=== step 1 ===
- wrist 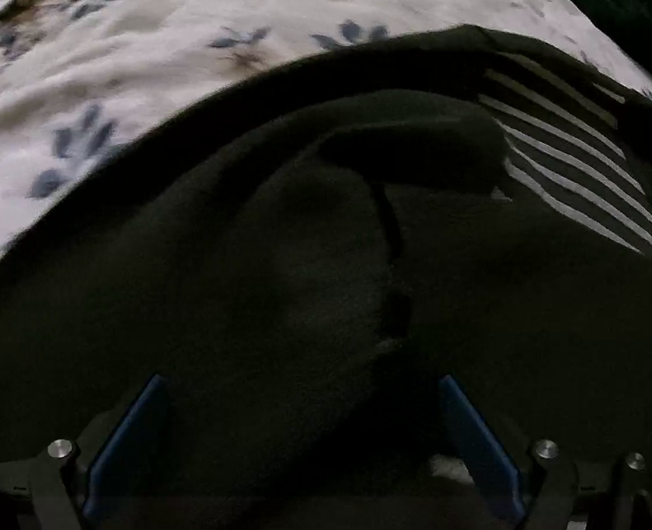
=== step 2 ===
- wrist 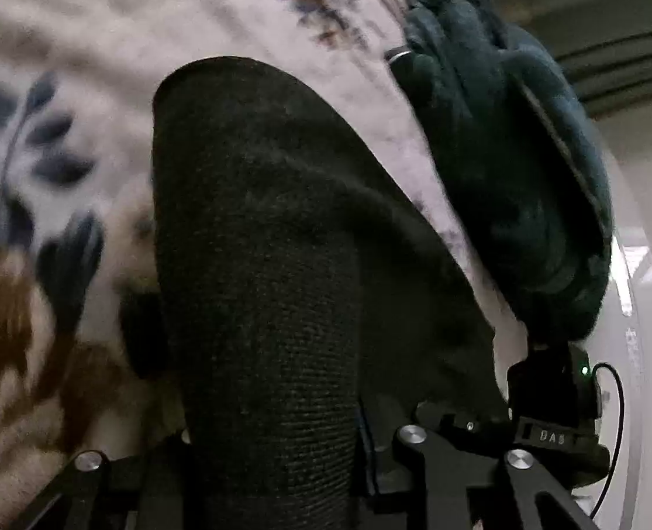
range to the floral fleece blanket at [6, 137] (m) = 0.097
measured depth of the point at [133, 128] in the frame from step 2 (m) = 0.148
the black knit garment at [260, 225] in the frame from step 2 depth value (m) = 0.087
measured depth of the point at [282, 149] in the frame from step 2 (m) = 0.104
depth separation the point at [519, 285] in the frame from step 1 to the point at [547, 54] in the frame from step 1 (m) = 0.024
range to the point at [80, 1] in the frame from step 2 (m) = 0.123
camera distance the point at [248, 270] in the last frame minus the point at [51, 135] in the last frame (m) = -0.032
